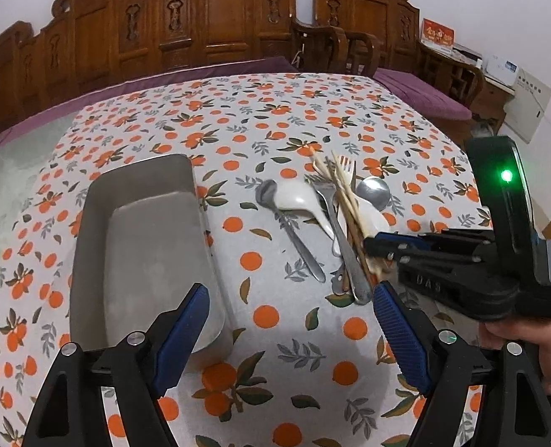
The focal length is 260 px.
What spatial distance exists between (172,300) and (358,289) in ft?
0.545

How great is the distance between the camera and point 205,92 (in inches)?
20.27

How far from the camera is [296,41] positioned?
1013 mm

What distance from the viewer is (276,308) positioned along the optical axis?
211mm

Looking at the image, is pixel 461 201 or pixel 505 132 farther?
pixel 505 132

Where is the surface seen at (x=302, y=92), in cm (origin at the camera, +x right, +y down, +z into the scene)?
(5.7, -29.5, 52.5)

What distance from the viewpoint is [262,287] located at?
0.732ft

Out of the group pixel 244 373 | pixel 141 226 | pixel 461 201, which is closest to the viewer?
pixel 244 373

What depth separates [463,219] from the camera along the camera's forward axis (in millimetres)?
288

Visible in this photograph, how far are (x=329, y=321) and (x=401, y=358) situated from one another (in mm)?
130

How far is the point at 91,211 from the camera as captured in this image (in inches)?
8.63

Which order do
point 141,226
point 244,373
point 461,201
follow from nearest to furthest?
point 244,373 → point 141,226 → point 461,201

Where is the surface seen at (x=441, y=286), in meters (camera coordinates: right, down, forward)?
(0.099, 0.039, 0.129)

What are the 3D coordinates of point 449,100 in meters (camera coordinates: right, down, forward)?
(0.807, -0.577, 0.900)

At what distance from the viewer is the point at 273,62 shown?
1043mm

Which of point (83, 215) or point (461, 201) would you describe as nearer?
point (83, 215)

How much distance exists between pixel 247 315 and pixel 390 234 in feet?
0.484

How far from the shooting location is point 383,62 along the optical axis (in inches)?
46.87

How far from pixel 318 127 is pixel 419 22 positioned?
1.504 m

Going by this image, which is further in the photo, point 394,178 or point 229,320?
point 394,178

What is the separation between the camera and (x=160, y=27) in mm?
875

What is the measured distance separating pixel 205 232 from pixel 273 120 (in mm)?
271

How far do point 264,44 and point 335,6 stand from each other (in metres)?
0.464
